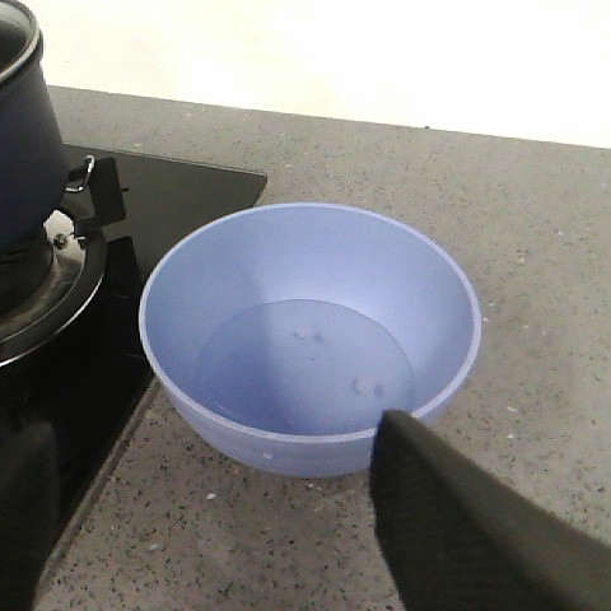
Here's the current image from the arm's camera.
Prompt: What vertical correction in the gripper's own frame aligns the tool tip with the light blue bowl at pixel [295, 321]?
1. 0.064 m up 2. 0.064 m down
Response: 2

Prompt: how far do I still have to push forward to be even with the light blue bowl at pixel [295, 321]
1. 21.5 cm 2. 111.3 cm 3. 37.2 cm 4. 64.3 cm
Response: 1

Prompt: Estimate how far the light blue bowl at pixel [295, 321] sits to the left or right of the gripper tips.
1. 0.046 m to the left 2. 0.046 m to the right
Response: 2

